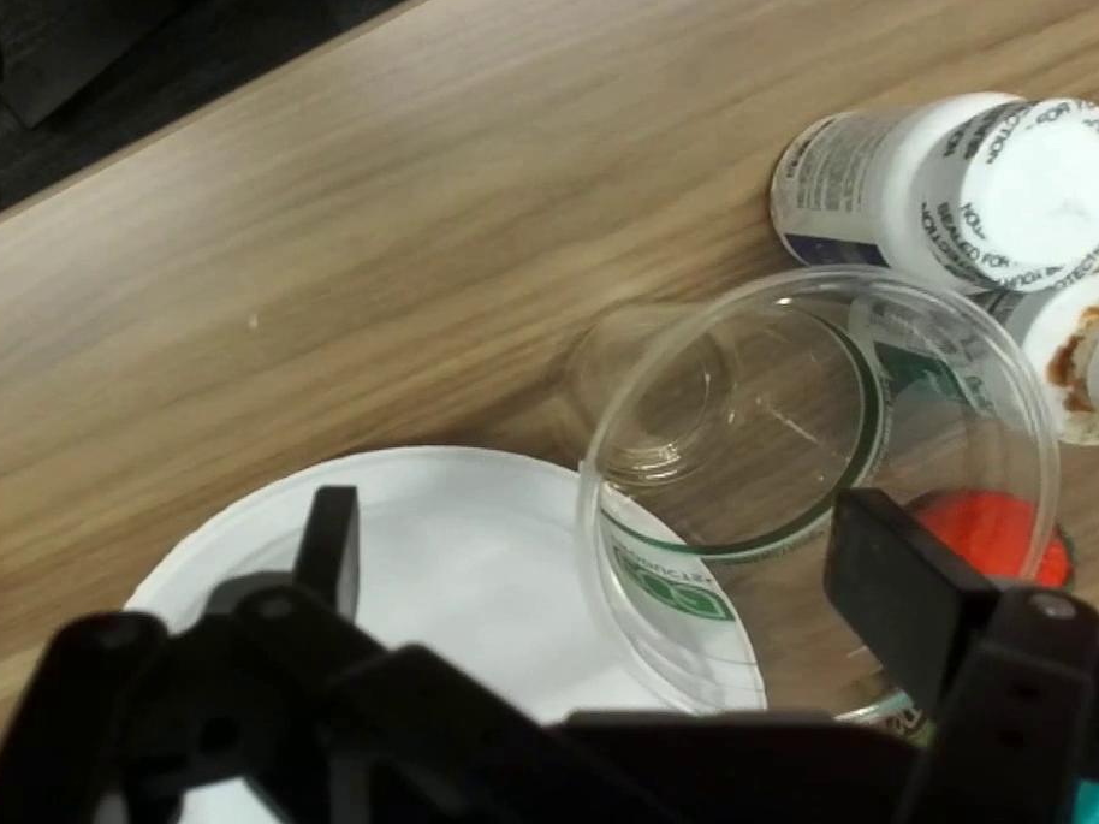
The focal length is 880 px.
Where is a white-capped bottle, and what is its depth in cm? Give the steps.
Pixel: (974, 190)
Endpoints: (956, 96), (956, 289)
Apparent size = 289 - 96 = 193 px
Real size: about 4.3 cm
Depth = focal length * real size / apparent size = 880 * 4.3 / 193 = 19.6 cm
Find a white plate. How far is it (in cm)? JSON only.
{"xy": [471, 591], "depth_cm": 28.5}
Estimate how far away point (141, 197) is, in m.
0.252
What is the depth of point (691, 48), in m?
0.252
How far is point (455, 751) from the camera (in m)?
0.083
